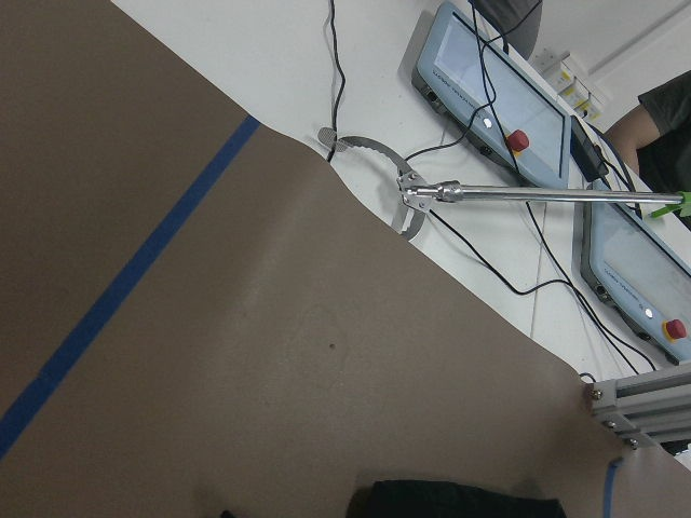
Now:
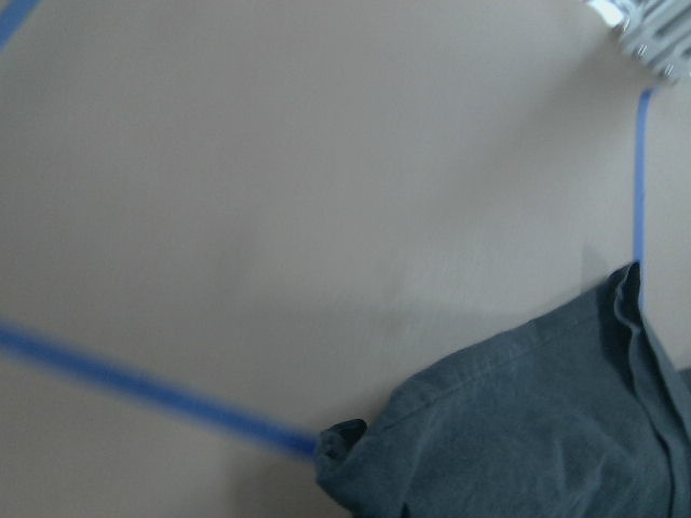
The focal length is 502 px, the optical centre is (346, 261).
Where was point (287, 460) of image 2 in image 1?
out of view
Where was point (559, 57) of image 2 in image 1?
[540, 432]
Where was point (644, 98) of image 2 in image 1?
[610, 469]
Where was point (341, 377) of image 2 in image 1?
out of view
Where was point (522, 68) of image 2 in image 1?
[507, 454]
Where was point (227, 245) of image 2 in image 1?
out of view
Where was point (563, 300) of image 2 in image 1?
out of view
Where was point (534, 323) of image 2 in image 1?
out of view
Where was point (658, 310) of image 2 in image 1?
out of view
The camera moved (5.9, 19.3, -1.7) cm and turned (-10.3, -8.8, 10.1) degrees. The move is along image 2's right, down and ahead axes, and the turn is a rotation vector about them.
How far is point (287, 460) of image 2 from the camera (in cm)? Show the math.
Match in image 1: out of view, so can't triangulate
Depth ~ 22.2 cm
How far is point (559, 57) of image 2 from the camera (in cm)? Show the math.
Match in image 1: (540, 432)
Lens distortion: small
With the camera's turn undone = (540, 432) rotated by (10.3, 8.8, -10.1) degrees = (646, 301)
Shift in y = 301 - 57 = 244 px
Pixels from centre = 301 - 261 = 40 px
Depth = (focal length * move down - pixels from centre * move ahead) / shift = (502 * 19.3 - 40 * (-1.7)) / 244 = (9688.6 - (-68)) / 244 = 9756.6 / 244 = 40.0 cm
